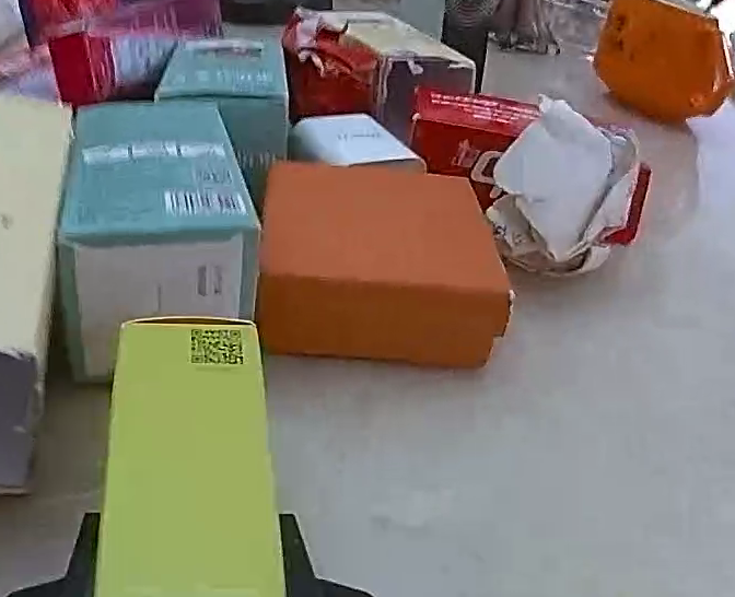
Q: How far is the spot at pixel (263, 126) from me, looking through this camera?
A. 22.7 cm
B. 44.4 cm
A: A.
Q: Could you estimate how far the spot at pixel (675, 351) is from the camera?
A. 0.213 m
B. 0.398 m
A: A.
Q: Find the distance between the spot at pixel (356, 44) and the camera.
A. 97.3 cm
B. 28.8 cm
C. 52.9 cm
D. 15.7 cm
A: B.
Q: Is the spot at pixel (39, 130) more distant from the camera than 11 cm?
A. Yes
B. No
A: A.
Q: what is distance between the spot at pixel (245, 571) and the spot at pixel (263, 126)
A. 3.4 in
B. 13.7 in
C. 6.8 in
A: C.
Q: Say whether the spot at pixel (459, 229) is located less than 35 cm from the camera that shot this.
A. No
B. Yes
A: B.
